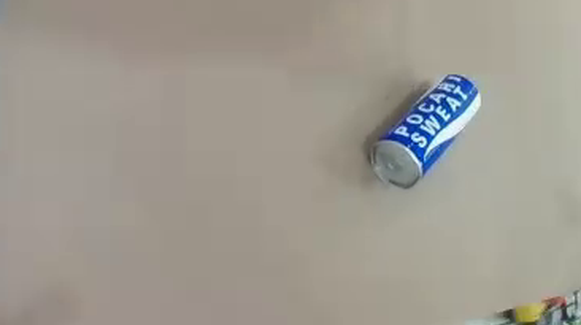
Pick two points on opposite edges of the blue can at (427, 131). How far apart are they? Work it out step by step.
Real size ≈ 4.7 cm
Opposite edges: (408, 112), (445, 149)
Size in the image = sqrt((445 - 408)^2 + (149 - 112)^2) = 52 px
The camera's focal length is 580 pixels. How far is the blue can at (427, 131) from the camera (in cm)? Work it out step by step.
Depth = focal length * real size / size in the image = 580 * 4.7 / 52 = 52.4 cm
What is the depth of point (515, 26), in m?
0.75
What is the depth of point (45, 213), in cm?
30.1
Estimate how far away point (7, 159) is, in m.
0.28
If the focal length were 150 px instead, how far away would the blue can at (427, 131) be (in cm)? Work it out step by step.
Depth = focal length * real size / size in the image = 150 * 4.7 / 52 = 13.6 cm
